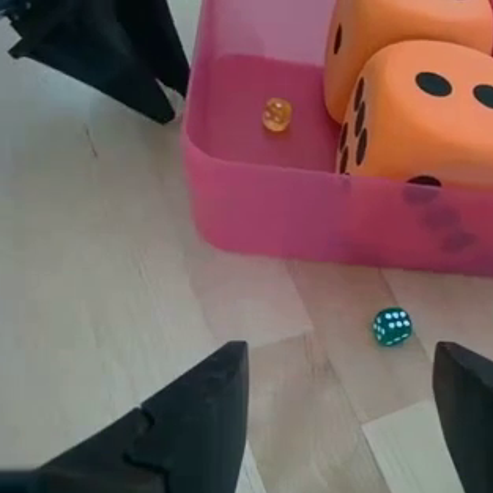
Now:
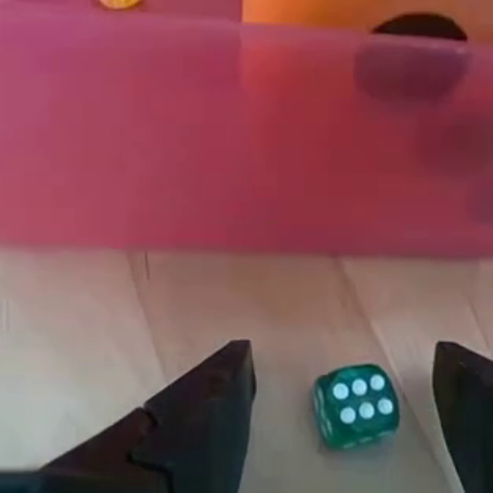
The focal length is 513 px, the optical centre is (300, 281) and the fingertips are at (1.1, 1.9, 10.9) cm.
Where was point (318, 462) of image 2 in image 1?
[375, 352]
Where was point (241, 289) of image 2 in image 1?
[337, 280]
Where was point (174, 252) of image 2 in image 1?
[306, 261]
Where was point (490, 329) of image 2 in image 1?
[451, 307]
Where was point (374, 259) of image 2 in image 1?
[396, 271]
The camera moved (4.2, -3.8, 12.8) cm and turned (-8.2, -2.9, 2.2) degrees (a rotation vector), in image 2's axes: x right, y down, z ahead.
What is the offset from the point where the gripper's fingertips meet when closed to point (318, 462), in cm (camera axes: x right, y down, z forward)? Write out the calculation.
Match in image 1: (375, 352)
Lens distortion: small
Corrected for the turn = (375, 352) rotated by (8.2, 2.9, -2.2) degrees = (402, 275)
Disparity in y = 275 - 462 = -187 px
Pixels from centre = 275 - 281 = -6 px
Depth = (focal length × move down - pixels from centre × move ahead) / disparity = (513 × (-3.8) - (-6) × 12.8) / (-187) = (-1949.4 - (-76.8)) / (-187) = -1872.6 / (-187) = 10.0 cm
Right of the camera = (x - centre x) × depth / focal length = (318 - 300) × 10.0 / 513 = 0.4 cm
Down from the camera = (y - centre y) × depth / focal length = (462 - 281) × 10.0 / 513 = 3.5 cm
Offset = (right, down, depth) - fingertips = (0.4, 3.5, 10.0) - (1.1, 1.9, 10.9) = (-0.7, 1.6, -0.9) cm
Is that point where the fingertips would close? maybe
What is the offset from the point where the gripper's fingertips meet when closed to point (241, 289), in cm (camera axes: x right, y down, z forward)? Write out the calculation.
Match in image 1: (337, 280)
Lens distortion: small
Corrected for the turn = (337, 280) rotated by (8.2, 2.9, -2.2) degrees = (362, 204)
Disparity in x = 362 - 241 = 121 px
Pixels from centre = 362 - 300 = 62 px
Depth = (focal length × move right - pixels from centre × move ahead) / disparity = (513 × 4.2 - 62 × 12.8) / 121 = (2154.6 - 793.6) / 121 = 1361 / 121 = 11.2 cm
Right of the camera = (x - centre x) × depth / focal length = (241 - 300) × 11.2 / 513 = -1.3 cm
Down from the camera = (y - centre y) × depth / focal length = (289 - 281) × 11.2 / 513 = 0.2 cm
Offset = (right, down, depth) - fingertips = (-1.3, 0.2, 11.2) - (1.1, 1.9, 10.9) = (-2.4, -1.7, 0.3) cm
Is that point where the fingertips would close? maybe
